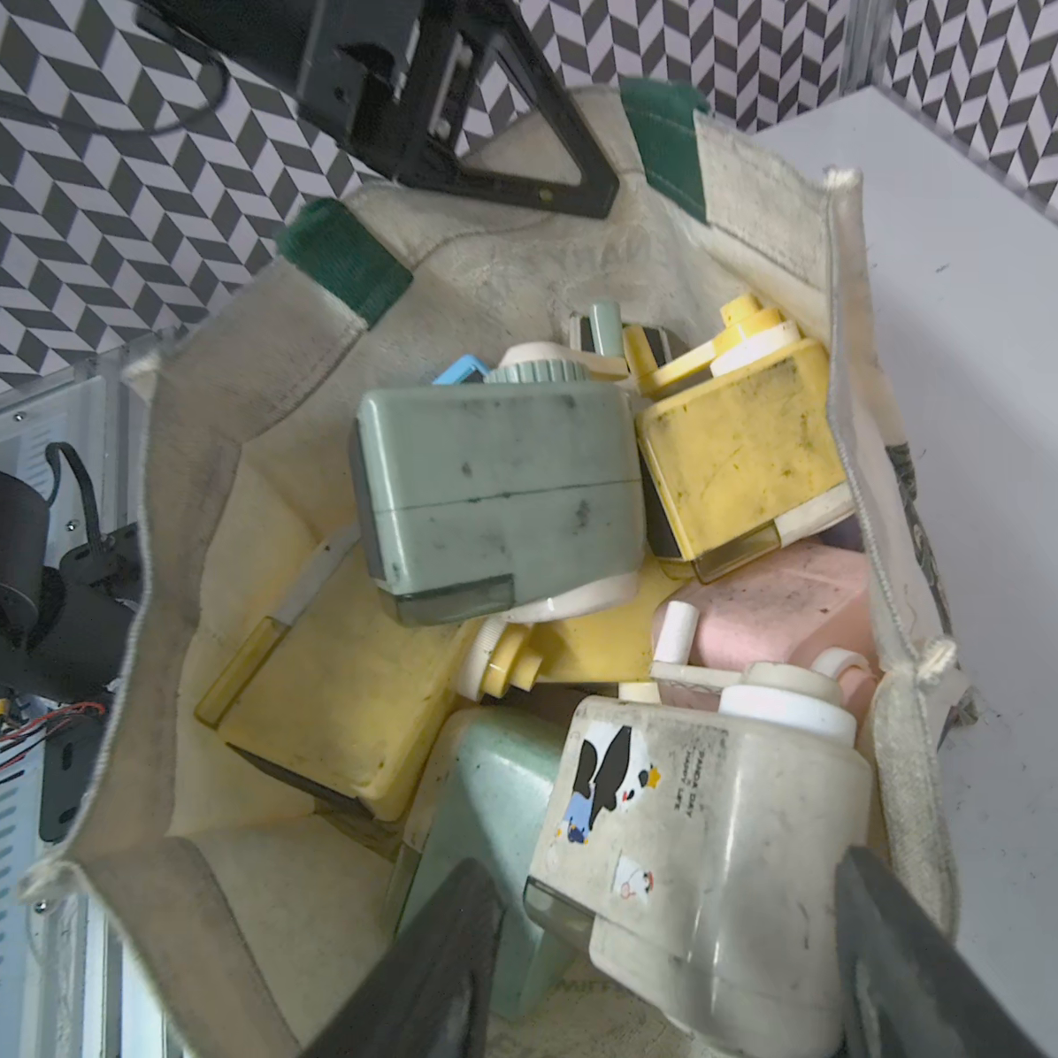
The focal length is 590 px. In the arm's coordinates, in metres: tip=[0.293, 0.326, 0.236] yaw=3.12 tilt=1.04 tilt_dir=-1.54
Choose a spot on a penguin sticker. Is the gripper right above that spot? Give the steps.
Penguin sticker: pixel (601, 781)
Going straight down, the gripper lands at: (635, 903)
Gap right in the image ≈ -0.009 m
Gap up in the image ≈ 0.026 m
Image right, in the arm's axes = (cos(yaw), sin(yaw)) = (cos(3.12), sin(3.12)) = (-1.000, 0.022)
Image up, in the arm's axes = (-sin(yaw), cos(yaw)) = (-0.022, -1.000)
Move = gap right × image right + gap up × image up = -0.009 × (-1.000, 0.022) + 0.026 × (-0.022, -1.000) = (0.008, -0.026) m
New position = tip + move = (0.293, 0.326) + (0.008, -0.026) = (0.301, 0.300) m
Distance to move = √(0.008² + (-0.026)²) = 0.027 m
Lined up (within 0.02 m)? 0.027 ≥ 0.02, so no
